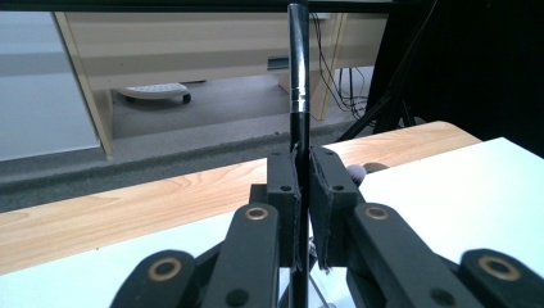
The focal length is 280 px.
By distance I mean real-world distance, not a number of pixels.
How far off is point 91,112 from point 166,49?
The Euclidean distance from point 166,49 to point 91,112 measures 40.9 cm.
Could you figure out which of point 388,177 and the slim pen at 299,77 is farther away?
Comparing point 388,177 with the slim pen at 299,77, the object at greater depth is point 388,177.
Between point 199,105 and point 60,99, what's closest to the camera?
Looking at point 199,105 and point 60,99, what sits nearer the lens is point 60,99.
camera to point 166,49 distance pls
The photo places point 166,49 at a depth of 114.6 cm.
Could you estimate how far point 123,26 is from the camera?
The camera is separated from point 123,26 by 103.5 cm.
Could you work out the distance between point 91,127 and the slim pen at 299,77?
The vector from point 91,127 to the slim pen at 299,77 has a length of 132.3 cm.
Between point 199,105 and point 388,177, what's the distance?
The straight-line distance between point 199,105 and point 388,177 is 155.9 cm.
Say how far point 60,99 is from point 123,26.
The segment joining point 60,99 and point 123,26 has a length of 37.1 cm.
